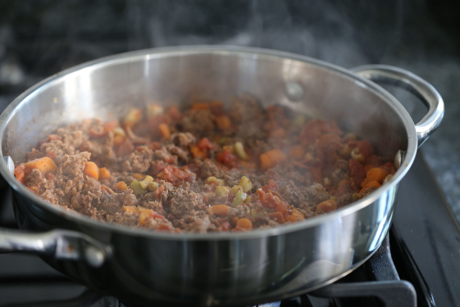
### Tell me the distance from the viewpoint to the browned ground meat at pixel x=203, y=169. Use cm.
39.1 centimetres

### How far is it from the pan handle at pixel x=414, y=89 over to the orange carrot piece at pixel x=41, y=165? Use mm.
268 millimetres

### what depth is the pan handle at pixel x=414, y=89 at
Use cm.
37.7 centimetres

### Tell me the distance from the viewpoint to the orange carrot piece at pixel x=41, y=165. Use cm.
35.8 centimetres

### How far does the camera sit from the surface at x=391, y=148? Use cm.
37.6 centimetres

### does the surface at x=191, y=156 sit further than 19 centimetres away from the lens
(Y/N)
Y

